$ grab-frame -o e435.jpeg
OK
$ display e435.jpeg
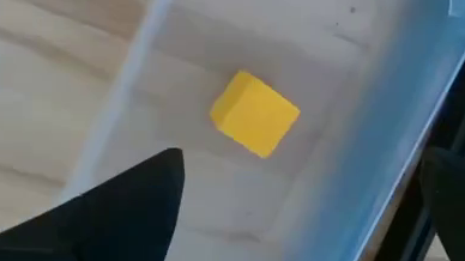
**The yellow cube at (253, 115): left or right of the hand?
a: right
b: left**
b

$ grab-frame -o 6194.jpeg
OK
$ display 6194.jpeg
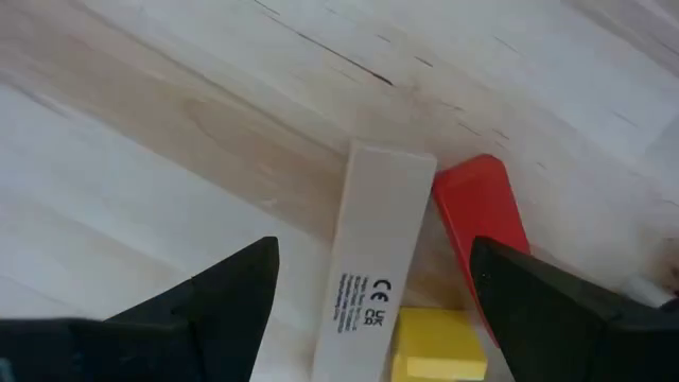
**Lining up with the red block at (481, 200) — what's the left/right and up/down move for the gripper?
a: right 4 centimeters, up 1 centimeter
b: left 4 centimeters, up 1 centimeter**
a

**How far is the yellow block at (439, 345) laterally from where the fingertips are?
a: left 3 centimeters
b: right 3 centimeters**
b

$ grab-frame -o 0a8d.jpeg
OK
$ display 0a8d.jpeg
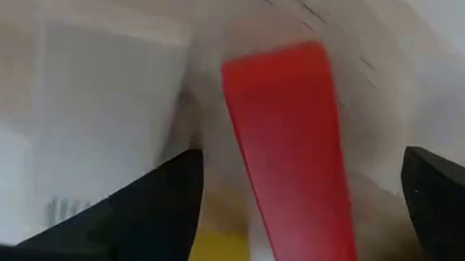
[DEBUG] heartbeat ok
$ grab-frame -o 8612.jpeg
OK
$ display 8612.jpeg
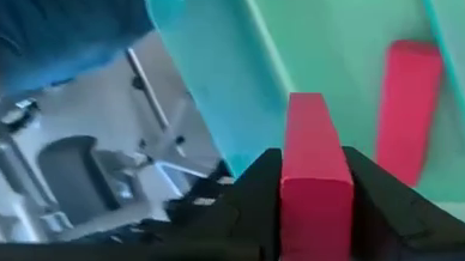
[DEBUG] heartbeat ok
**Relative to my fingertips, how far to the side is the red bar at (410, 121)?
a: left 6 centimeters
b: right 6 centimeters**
b

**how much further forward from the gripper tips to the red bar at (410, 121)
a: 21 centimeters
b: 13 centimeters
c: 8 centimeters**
c

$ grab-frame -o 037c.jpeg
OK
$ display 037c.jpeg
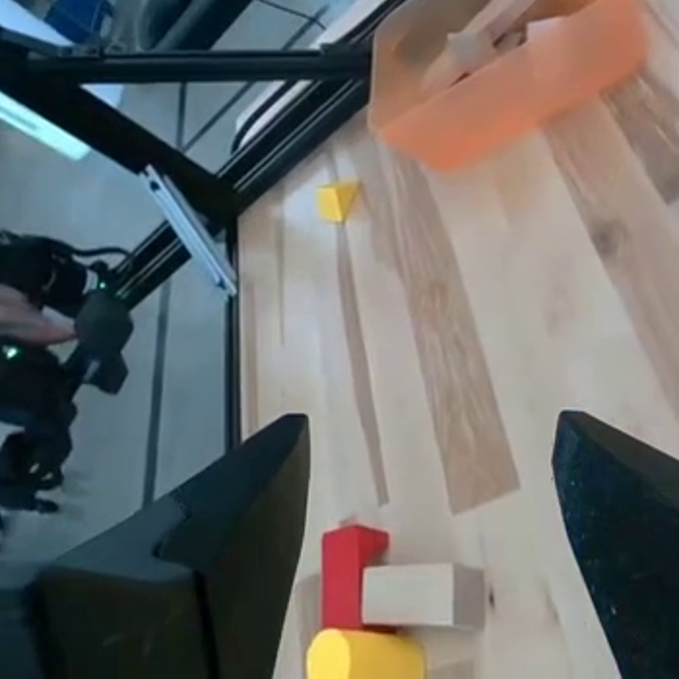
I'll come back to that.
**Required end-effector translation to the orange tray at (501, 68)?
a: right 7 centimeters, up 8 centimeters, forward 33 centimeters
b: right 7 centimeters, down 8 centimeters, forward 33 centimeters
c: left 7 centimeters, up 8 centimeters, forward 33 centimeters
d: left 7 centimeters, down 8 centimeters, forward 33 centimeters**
a

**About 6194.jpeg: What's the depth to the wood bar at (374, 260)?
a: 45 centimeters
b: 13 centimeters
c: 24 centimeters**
b

